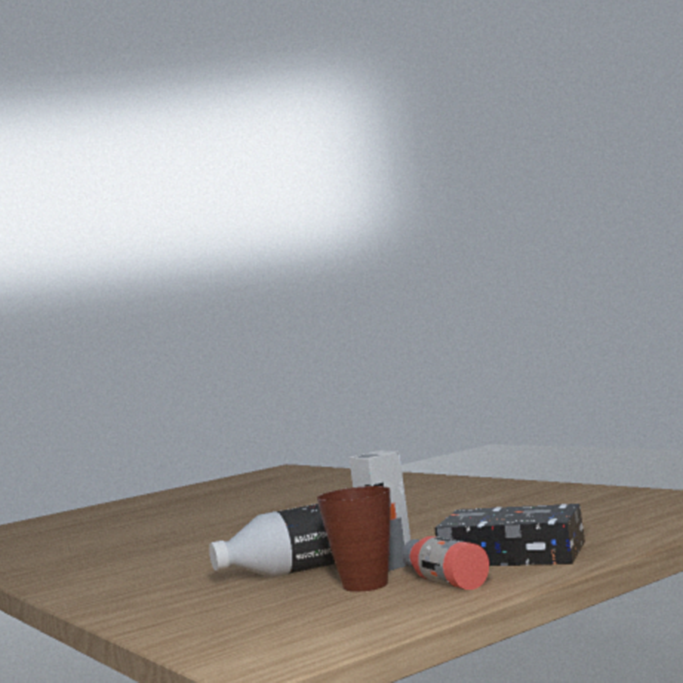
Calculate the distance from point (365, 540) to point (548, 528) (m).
0.19 m
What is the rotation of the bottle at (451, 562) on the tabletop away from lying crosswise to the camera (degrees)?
59°
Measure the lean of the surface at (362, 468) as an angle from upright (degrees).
1°
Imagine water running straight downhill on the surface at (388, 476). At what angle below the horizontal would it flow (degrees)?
90°
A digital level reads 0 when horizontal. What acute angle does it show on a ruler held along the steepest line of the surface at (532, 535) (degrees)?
90°
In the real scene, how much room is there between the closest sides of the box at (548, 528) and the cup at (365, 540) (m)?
0.06 m
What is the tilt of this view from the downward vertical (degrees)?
89°
